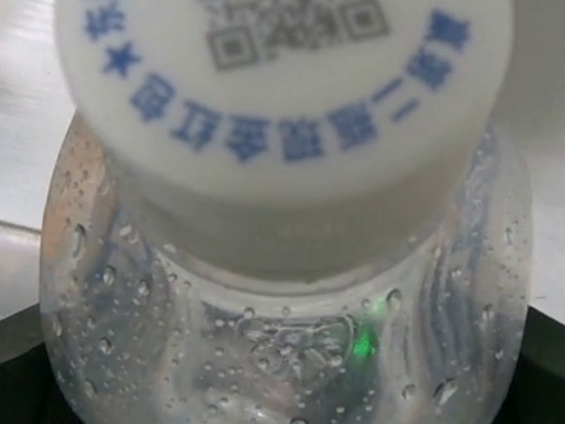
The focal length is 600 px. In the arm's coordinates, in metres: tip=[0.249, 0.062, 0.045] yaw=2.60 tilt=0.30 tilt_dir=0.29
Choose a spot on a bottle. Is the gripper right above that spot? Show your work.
Bottle: at (284, 273)
Spot straight below the gripper: (330, 116)
Offset right in the picture ≈ 0.008 m (as if seen from straight overhead; perspective puts the point's pixel left of the landing spot)
Offset up in the picture ≈ 0.075 m (as if seen from straight overhead; perspective puts the point's pixel below the landing spot)
Picture right, in the arm's axes = (cos(yaw), sin(yaw)) = (cos(2.60), sin(2.60)) = (-0.857, 0.516)
Picture up, in the arm's axes = (-sin(yaw), cos(yaw)) = (-0.516, -0.857)
Move = offset right · picture right + offset up · picture up = 0.008 · (-0.857, 0.516) + 0.075 · (-0.516, -0.857) = (-0.046, -0.060) m
Goal = tip + move = (0.249, 0.062) + (-0.046, -0.060) = (0.203, 0.002) m
Distance to move = √((-0.046)² + (-0.060)²) = 0.076 m
Lined up (within 0.02 m)? 0.076 ≥ 0.02, so no
